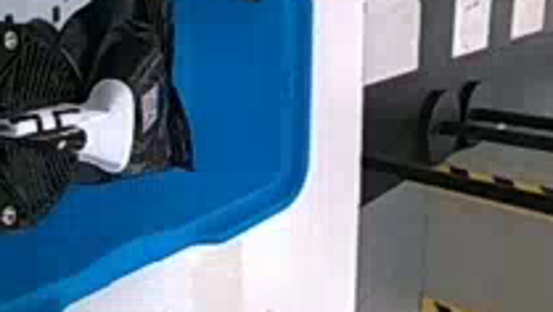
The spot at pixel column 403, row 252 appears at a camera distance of 98 inches.
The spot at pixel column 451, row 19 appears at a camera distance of 95 inches.
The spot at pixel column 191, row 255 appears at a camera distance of 15 inches.
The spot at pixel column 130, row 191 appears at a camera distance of 12 inches.
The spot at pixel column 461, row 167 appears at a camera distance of 98 inches.
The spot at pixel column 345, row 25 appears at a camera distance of 18 inches.
